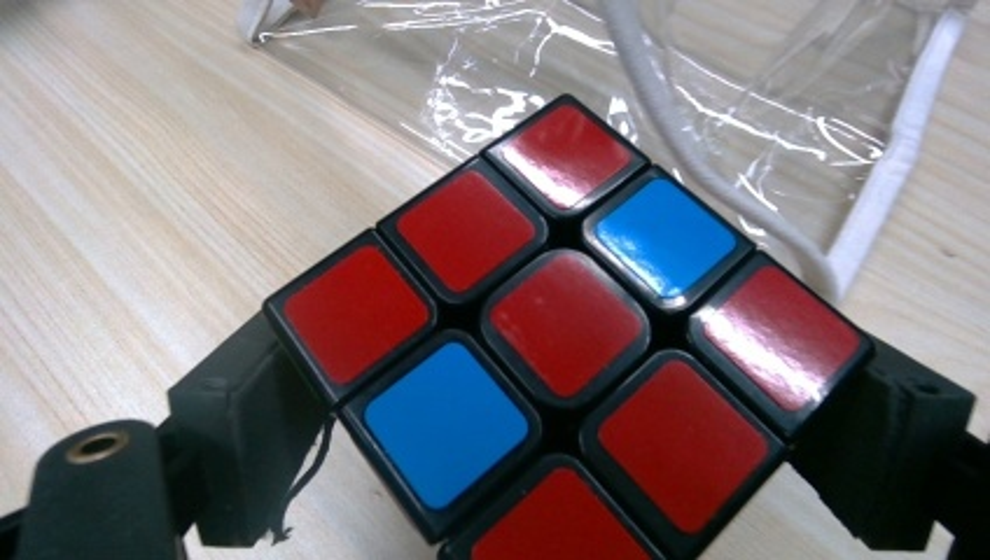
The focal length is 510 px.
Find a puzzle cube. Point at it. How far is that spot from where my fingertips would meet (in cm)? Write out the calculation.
Where the fingertips would meet: pixel (534, 309), depth ≈ 11.2 cm
Puzzle cube: pixel (561, 339), depth ≈ 5.6 cm
Ahead = object depth - fingertip depth = 5.6 - 11.2 = -5.6 cm
Right of the fingertips ≈ -0.1 cm
Down from the fingertips ≈ 0.0 cm
Straight-line distance = sqrt(ahead^2 + right^2 + down^2) = sqrt((-5.6)^2 + (-0.1)^2 + 0.0^2) = 5.6 cm
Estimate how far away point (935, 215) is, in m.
0.176
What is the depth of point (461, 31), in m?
0.219
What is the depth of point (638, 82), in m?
0.205
